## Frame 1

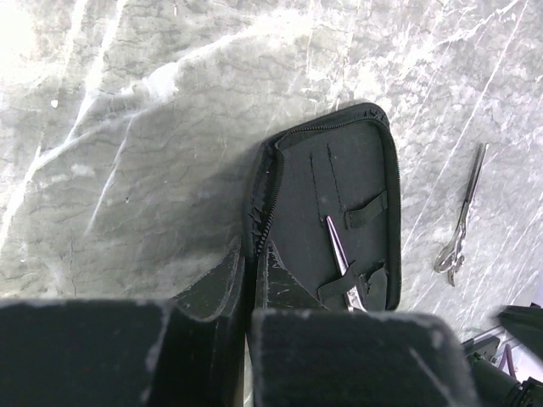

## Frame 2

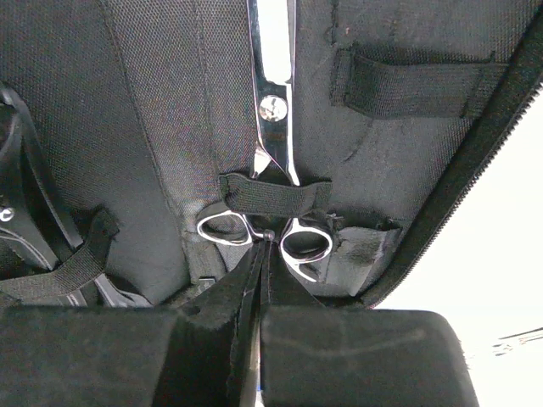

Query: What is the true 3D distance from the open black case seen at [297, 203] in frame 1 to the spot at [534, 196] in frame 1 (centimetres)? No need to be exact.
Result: 44cm
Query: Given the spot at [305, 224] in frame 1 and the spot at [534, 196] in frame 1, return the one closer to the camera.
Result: The spot at [305, 224] in frame 1
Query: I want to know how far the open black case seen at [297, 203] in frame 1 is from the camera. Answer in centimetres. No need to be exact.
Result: 22cm
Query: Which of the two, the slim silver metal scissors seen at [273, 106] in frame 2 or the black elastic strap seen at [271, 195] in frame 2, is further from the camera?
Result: The black elastic strap
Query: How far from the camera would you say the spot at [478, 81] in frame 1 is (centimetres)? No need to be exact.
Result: 30cm
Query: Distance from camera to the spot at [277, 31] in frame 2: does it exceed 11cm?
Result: No
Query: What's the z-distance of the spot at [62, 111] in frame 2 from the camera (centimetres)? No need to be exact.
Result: 10cm
